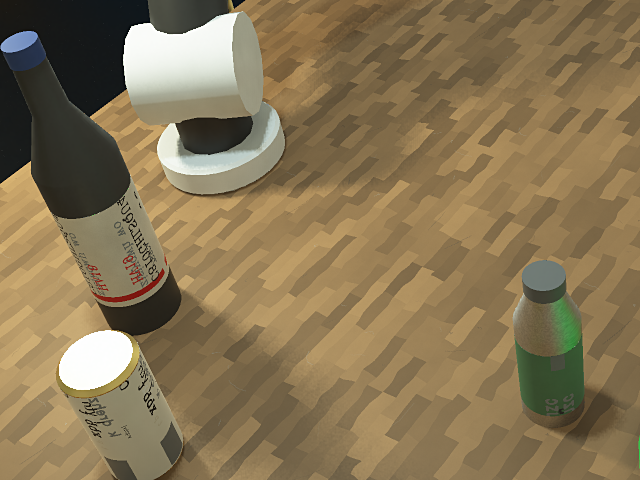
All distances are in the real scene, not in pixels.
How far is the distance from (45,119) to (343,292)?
12.21 inches

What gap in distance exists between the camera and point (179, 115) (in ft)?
3.33

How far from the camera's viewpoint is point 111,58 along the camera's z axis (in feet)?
10.04

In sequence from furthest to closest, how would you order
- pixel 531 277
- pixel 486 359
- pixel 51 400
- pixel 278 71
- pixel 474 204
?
1. pixel 278 71
2. pixel 474 204
3. pixel 51 400
4. pixel 486 359
5. pixel 531 277

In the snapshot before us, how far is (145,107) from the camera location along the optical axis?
1.01m

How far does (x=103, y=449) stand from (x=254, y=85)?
0.44 metres

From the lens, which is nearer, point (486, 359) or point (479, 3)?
point (486, 359)

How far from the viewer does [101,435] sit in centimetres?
75.2

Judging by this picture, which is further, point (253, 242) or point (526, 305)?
point (253, 242)

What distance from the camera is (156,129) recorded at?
1.18 m

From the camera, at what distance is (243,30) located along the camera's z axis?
3.315ft

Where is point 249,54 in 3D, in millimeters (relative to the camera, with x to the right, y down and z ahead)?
(-74, -195, 1026)

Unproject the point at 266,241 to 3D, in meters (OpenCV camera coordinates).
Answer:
(-0.054, 0.002, 0.988)

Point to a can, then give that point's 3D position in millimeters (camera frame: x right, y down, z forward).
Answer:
(120, 405), at (-149, 124, 732)

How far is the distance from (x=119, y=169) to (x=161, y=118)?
20.5 cm

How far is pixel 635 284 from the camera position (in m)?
0.85

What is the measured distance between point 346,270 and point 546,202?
20.5 cm

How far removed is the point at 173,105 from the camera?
100.4 cm
